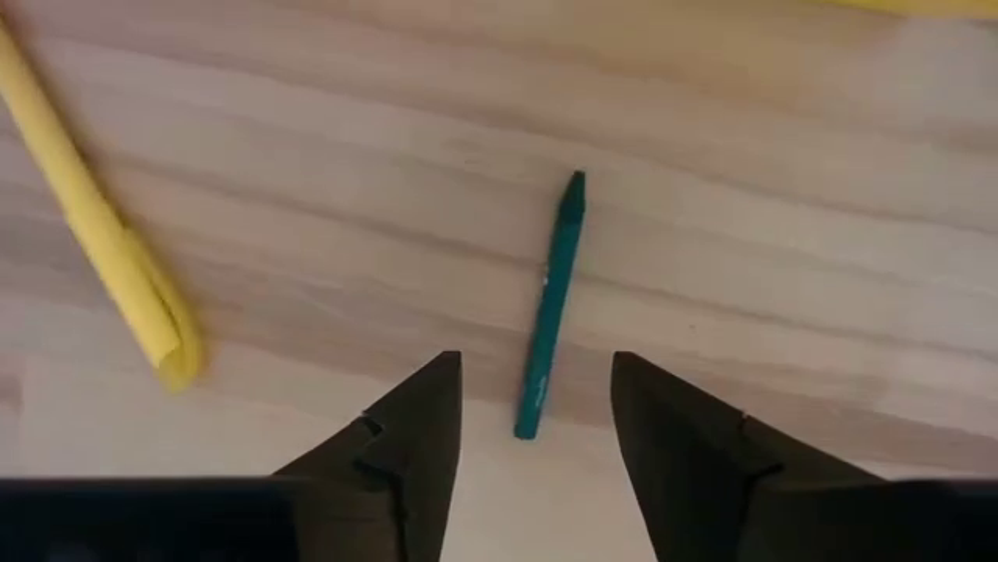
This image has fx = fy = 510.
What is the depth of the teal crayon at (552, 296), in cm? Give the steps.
Physical span ≈ 8.9 cm
Endpoints: (523, 437), (579, 171)
Span in pixels = √((579 − 523)² + (437 − 171)²) = 272 px
Depth = focal length × physical span ÷ span in pixels = 510 × 8.9 ÷ 272 = 16.7 cm
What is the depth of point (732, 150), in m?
0.148
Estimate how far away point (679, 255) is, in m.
0.157
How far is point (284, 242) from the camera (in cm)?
16.0
